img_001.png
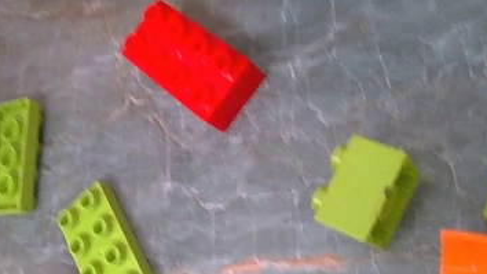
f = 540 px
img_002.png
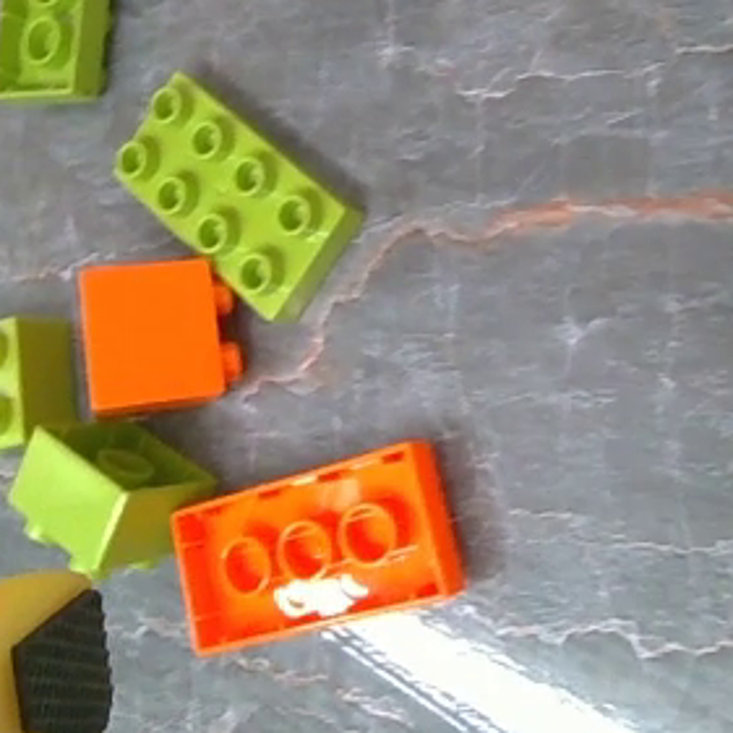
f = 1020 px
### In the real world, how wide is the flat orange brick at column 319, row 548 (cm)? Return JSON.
{"estimate_cm": 3.2}

